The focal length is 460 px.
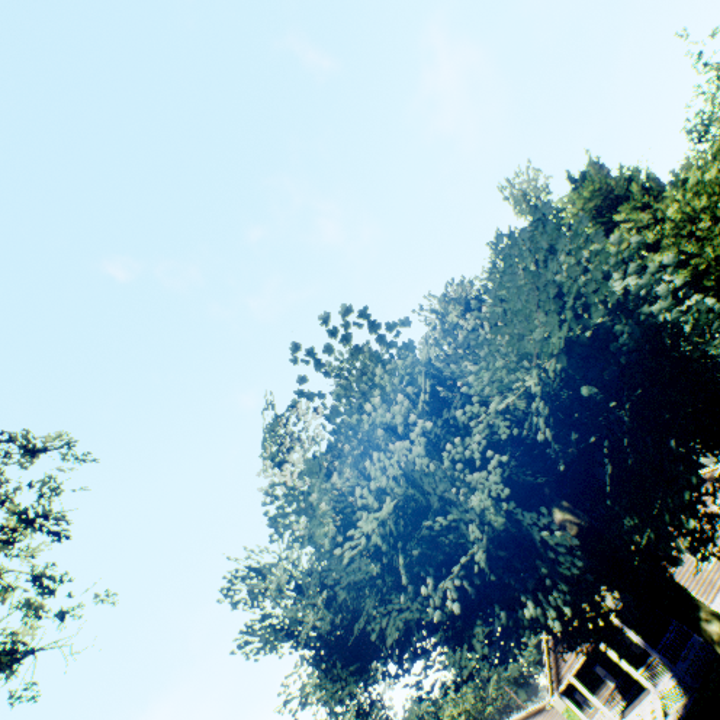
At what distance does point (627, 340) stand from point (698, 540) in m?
5.19

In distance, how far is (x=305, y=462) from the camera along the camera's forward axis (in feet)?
36.3

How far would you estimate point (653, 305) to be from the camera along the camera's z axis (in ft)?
22.4

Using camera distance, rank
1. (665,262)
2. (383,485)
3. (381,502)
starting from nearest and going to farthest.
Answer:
(665,262)
(383,485)
(381,502)

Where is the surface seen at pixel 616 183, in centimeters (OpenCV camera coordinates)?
(2070, -1403, 3694)

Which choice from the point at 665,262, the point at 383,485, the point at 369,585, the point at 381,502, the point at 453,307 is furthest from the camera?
the point at 453,307

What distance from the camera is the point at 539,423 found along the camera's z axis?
322 inches

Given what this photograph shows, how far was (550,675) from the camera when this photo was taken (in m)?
27.6

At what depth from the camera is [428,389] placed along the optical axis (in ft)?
34.6

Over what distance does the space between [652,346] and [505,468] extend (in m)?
3.71

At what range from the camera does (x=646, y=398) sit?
29.9ft

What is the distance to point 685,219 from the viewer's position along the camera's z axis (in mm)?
32245

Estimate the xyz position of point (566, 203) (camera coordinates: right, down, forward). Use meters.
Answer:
(18.30, -13.54, 40.54)

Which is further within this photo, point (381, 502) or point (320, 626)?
point (320, 626)

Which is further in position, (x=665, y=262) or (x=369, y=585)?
(x=369, y=585)

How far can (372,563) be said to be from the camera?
9.92 meters

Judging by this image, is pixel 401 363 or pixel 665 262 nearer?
pixel 665 262

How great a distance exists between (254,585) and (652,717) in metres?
24.3

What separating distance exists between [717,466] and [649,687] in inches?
643

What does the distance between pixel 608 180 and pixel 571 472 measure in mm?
35034

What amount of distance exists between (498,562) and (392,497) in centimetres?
221

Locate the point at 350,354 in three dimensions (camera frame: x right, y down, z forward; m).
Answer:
(-0.18, -0.08, 11.42)

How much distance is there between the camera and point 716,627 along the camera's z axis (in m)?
9.15
